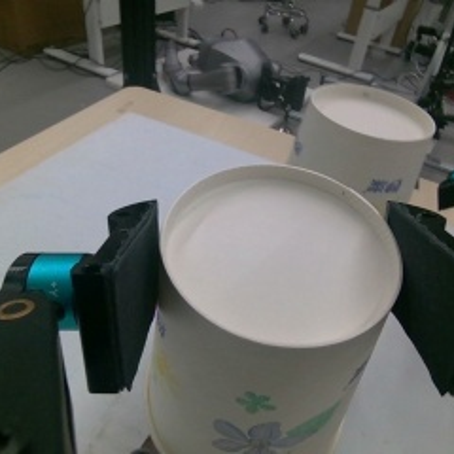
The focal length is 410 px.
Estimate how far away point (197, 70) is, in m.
2.001
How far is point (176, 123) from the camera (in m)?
0.580
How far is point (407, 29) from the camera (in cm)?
295.2
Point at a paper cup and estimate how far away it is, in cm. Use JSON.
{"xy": [366, 131], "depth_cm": 15.6}
